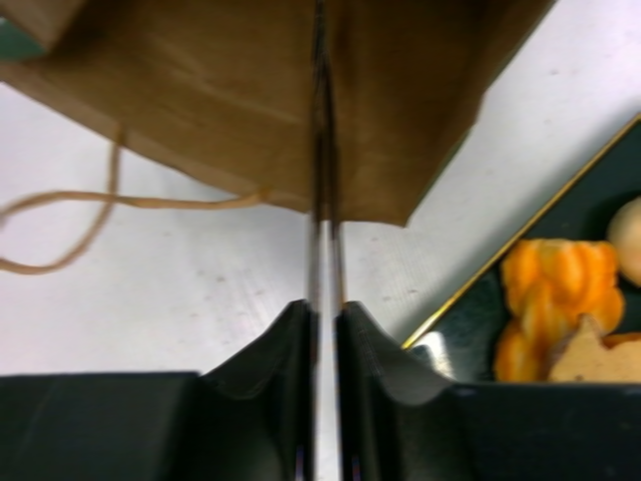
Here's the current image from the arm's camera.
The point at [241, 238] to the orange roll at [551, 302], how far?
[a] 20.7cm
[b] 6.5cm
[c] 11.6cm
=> a
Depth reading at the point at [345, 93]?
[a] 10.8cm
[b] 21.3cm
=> b
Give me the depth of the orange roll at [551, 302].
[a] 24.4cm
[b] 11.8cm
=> a
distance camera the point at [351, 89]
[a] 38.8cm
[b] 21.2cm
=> b
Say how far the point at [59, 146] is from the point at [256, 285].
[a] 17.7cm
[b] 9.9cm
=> a
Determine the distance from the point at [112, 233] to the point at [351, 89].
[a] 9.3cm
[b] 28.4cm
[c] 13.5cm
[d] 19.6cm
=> d
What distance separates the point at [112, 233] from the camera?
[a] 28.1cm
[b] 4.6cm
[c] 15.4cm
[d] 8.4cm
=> a
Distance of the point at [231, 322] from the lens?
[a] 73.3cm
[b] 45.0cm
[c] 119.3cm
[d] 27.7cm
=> d
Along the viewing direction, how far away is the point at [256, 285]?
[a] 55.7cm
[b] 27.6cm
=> b
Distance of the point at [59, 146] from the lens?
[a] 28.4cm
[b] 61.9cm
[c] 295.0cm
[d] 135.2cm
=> a
